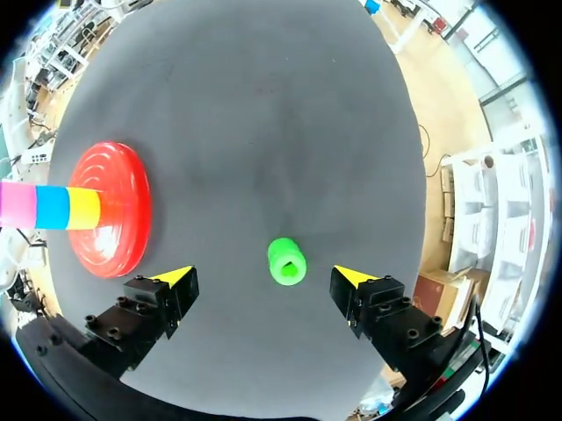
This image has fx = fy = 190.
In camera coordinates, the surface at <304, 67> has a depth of 17.2 centimetres.
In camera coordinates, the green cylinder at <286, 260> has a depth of 11.8 centimetres.
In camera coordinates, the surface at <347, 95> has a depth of 17.0 centimetres.
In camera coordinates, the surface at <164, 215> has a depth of 17.0 centimetres.
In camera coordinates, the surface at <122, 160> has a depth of 15.1 centimetres.
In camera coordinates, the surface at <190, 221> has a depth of 17.0 centimetres.
